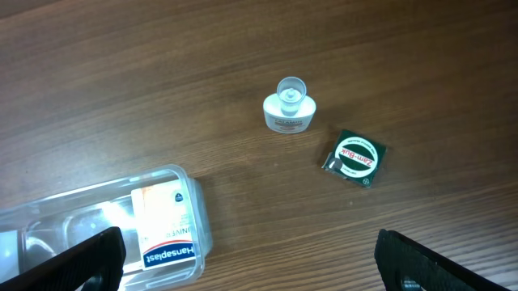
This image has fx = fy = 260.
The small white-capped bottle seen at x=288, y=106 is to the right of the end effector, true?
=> yes
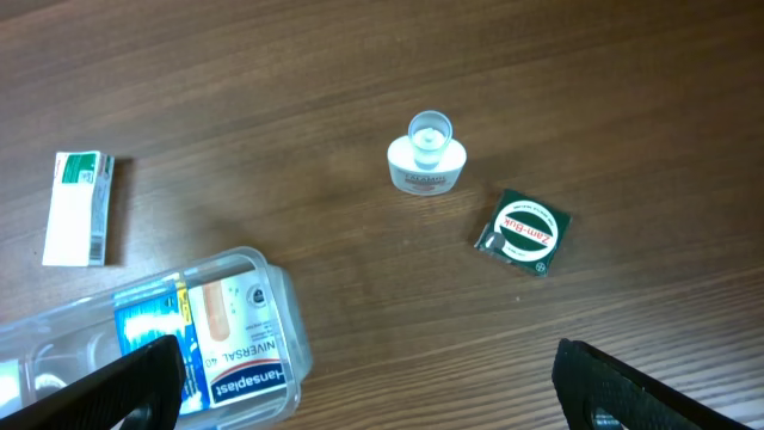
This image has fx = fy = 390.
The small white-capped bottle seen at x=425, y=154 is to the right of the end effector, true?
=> yes
